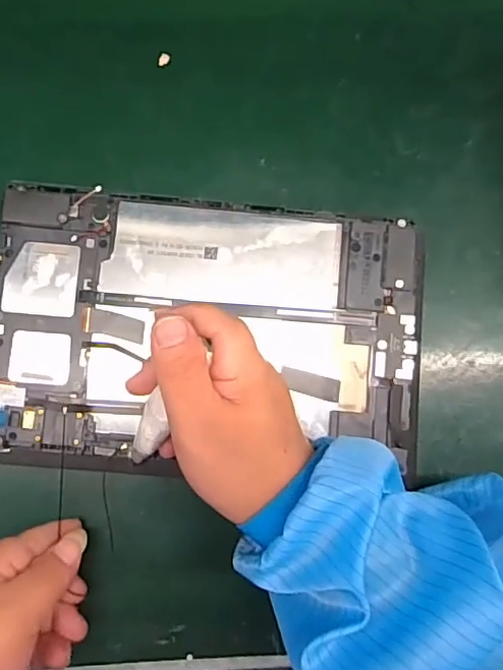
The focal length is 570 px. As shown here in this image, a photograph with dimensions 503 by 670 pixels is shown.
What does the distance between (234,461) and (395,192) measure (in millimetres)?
206

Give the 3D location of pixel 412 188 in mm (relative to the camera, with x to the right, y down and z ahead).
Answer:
(98, -90, 360)

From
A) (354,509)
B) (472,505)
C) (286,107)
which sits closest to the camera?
(354,509)

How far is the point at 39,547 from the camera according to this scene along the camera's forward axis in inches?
11.13

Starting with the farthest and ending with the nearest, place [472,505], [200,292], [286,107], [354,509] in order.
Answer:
[286,107]
[200,292]
[472,505]
[354,509]

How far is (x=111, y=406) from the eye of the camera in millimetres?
312

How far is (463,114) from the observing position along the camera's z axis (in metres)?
0.375

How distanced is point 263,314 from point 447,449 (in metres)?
0.136

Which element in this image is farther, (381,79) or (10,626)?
(381,79)

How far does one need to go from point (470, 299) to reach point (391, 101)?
0.447 feet

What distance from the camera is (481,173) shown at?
36.7 cm

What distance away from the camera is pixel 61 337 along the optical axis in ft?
1.030

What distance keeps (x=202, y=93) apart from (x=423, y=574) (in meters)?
0.298

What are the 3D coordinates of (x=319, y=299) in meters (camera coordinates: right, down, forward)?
(0.038, -0.020, 0.330)

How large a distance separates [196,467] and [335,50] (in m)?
0.281

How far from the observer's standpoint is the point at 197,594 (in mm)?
321

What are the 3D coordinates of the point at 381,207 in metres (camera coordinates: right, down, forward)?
(0.078, -0.077, 0.354)

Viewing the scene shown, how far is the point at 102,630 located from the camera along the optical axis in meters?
0.306

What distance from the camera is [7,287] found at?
0.314m

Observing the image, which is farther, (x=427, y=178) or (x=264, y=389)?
(x=427, y=178)

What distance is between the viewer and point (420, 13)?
0.385 m

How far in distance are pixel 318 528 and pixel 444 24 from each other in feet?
1.086
